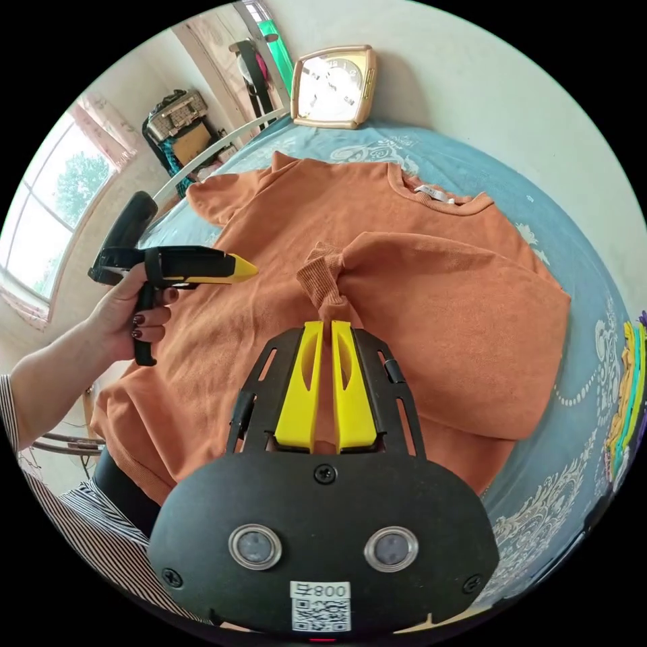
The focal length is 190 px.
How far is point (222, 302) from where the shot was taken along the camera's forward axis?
287 mm

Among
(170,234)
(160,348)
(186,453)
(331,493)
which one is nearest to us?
(331,493)

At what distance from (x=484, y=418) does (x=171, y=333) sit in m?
0.50

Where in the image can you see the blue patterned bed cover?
(539, 222)

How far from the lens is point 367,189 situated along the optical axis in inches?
11.70

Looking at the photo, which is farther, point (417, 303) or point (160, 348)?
point (160, 348)

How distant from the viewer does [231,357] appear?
0.836ft

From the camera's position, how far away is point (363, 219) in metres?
0.28

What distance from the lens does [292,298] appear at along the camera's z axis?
0.839 feet

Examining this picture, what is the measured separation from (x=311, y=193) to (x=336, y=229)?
118 mm

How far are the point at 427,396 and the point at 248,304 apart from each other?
0.885 feet

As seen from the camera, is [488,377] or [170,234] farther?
[170,234]

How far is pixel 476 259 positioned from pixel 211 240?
514 mm

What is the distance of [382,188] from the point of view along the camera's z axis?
28.9 cm

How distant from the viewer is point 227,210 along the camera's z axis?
0.36 m

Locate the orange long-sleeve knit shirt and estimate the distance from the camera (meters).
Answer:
(283, 222), 0.312 meters

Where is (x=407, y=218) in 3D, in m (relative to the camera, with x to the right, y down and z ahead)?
(0.129, -0.174, 0.256)

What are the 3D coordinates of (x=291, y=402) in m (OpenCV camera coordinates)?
(-0.014, 0.029, 0.070)

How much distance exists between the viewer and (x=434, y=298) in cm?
21.3
